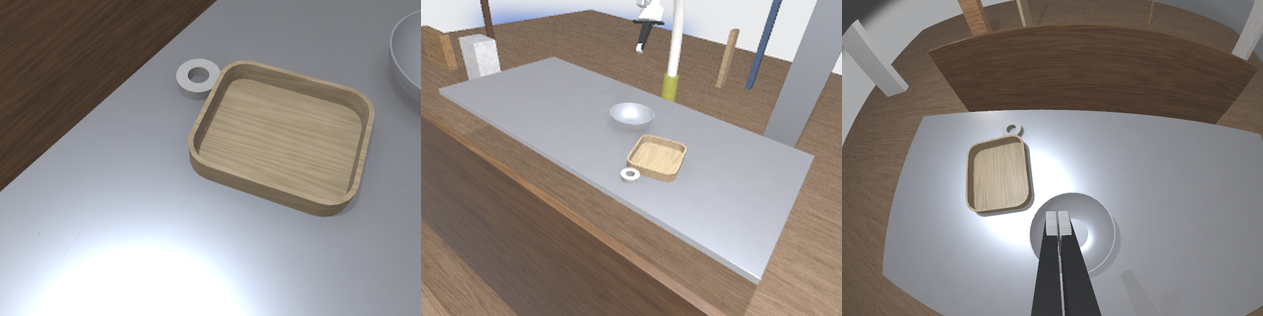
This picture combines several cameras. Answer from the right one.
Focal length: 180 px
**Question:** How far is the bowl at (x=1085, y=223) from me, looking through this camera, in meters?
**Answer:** 0.44 m

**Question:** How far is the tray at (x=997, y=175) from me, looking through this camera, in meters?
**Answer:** 0.53 m

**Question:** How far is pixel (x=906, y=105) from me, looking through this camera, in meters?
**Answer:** 1.95 m

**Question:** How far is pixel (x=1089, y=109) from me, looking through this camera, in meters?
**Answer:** 0.98 m

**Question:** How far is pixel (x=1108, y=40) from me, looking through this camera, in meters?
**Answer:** 0.58 m

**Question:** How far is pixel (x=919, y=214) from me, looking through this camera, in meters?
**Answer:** 0.50 m

